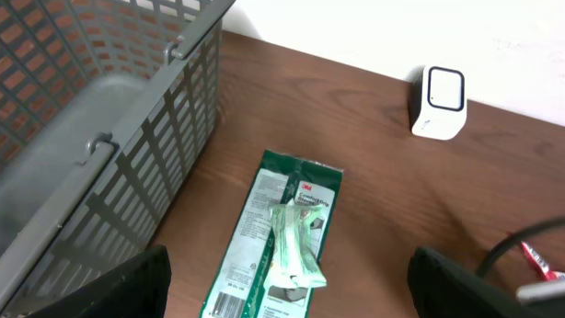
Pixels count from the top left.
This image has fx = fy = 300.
| closest to lens, the spot at (103,220) or the spot at (82,215) | The spot at (82,215). |
| the grey basket at (190,41) distance from lens | 248 mm. |
| estimated depth of the spot at (282,261) | 398 mm. |
| the spot at (120,217) vs the spot at (236,299) farther | The spot at (236,299). |
| farther one between the spot at (520,268) and the spot at (146,150) | The spot at (520,268). |
| distance from the grey basket at (190,41) to the spot at (82,215) | 156 mm. |
| estimated 3D distance, the spot at (103,220) to the spot at (236,299) | 222 mm. |
